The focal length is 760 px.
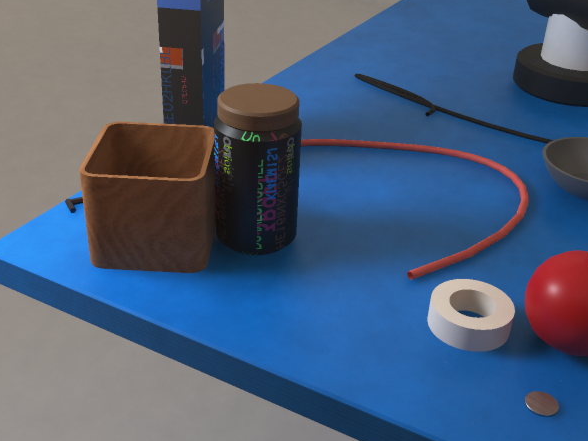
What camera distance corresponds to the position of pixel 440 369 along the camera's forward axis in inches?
19.57

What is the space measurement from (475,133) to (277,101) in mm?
331

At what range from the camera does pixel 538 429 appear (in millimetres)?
456

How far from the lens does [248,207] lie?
0.572 m

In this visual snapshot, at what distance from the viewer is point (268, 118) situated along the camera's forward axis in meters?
0.538

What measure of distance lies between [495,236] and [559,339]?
0.494 ft

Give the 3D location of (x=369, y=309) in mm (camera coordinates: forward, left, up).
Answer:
(548, -54, -64)

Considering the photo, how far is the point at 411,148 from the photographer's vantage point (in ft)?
2.518

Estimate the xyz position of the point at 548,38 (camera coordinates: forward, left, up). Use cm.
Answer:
(90.5, -30.1, 21.6)

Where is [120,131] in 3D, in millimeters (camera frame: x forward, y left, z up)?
(616, 140, 72)

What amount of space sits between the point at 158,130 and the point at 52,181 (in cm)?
192.0

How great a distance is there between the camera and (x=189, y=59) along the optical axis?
25.26 inches

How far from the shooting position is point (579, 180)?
2.185 feet

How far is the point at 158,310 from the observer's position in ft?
1.762

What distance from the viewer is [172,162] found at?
0.630 metres
